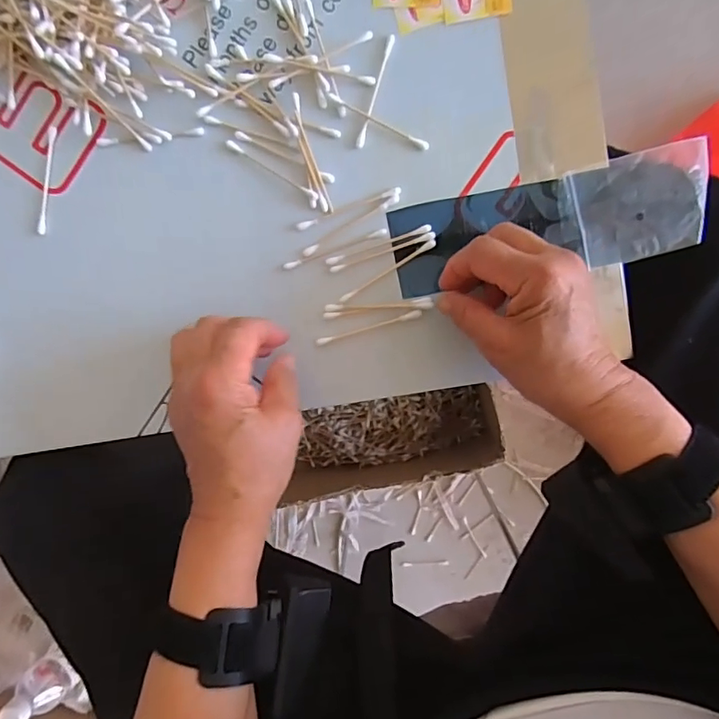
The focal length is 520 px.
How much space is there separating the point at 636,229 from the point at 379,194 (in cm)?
16.7

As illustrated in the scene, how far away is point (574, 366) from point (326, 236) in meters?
0.178

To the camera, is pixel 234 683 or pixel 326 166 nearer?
pixel 234 683

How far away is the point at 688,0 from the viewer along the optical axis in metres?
0.717

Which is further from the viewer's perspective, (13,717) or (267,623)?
(13,717)

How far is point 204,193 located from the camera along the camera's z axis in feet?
1.163

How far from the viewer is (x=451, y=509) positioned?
812 millimetres

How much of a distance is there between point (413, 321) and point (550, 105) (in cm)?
16.5

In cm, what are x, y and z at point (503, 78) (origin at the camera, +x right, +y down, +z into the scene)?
(9.4, -18.3, 33.9)

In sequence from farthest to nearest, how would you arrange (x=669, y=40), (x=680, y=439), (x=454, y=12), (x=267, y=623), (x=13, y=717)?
(x=669, y=40), (x=13, y=717), (x=454, y=12), (x=267, y=623), (x=680, y=439)

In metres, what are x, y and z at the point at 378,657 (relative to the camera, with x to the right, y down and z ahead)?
(0.011, 0.181, 0.314)

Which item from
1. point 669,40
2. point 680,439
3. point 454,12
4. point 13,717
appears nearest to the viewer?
point 680,439

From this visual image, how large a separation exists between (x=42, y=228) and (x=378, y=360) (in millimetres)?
248

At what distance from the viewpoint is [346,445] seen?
30.00 inches

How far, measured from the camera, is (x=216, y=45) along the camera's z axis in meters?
0.345

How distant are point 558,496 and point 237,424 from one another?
0.194m

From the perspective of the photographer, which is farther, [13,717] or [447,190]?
[13,717]

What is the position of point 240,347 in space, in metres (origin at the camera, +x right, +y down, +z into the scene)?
(-0.066, -0.007, 0.290)

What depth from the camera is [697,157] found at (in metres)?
0.334

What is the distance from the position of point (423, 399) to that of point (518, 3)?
0.503 m

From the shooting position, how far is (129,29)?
1.065ft

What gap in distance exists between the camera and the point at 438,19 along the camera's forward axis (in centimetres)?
33.7

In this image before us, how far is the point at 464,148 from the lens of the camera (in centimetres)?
34.4
